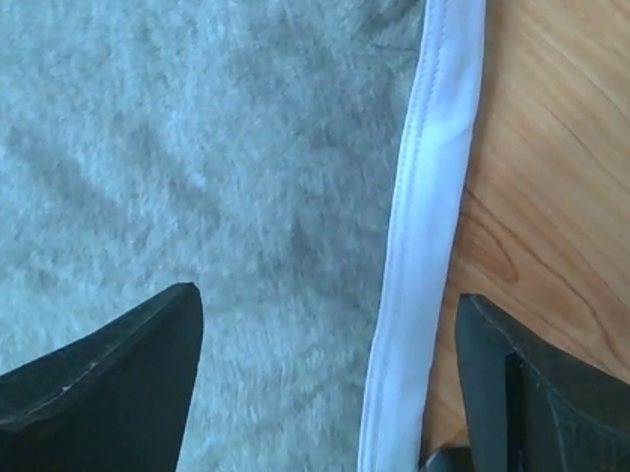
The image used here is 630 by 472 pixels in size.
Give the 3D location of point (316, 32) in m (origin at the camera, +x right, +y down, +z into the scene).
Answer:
(0.001, -0.051, 0.161)

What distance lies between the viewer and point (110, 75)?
0.182 meters

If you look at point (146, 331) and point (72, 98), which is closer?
point (146, 331)

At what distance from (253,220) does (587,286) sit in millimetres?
94

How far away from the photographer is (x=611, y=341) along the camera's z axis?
0.579ft

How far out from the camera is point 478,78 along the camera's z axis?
0.164 metres

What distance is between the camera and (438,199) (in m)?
0.169

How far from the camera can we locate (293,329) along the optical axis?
0.616ft

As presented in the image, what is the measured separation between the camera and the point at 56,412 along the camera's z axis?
0.267 feet

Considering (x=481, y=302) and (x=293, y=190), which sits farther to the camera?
(x=293, y=190)

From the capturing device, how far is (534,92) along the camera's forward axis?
168mm

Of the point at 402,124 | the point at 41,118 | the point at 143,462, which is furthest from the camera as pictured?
the point at 41,118

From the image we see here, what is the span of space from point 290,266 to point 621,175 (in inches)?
3.65

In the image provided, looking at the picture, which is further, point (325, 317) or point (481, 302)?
point (325, 317)

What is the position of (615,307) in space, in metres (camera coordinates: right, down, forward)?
(0.083, 0.020, 0.174)

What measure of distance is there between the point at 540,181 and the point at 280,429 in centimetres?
10.7

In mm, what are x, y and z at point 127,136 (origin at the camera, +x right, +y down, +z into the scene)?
(-52, -28, 183)

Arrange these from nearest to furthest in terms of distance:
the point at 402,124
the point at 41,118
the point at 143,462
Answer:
the point at 143,462 → the point at 402,124 → the point at 41,118

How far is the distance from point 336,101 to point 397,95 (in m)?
0.016

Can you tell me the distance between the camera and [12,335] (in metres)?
0.205

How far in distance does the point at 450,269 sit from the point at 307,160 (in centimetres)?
5.2

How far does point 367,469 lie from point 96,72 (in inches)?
5.57

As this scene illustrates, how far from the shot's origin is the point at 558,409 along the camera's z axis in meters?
0.077
